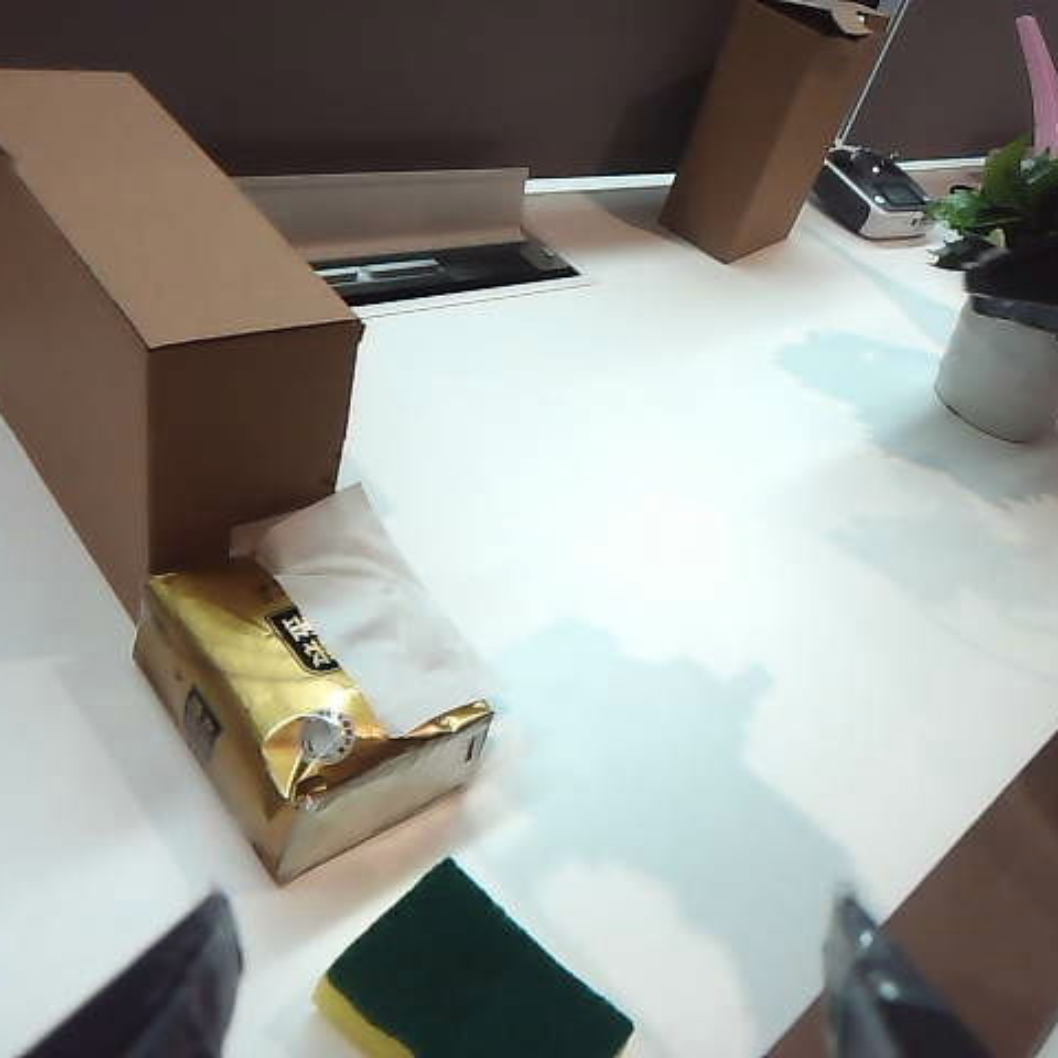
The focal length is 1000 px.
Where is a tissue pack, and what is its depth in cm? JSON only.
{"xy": [287, 737], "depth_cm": 40.3}
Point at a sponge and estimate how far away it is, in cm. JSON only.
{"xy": [444, 979], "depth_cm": 38.1}
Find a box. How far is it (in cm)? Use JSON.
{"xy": [164, 353], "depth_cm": 37.8}
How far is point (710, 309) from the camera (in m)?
0.979
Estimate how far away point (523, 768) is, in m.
0.501
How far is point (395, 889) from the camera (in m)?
0.432
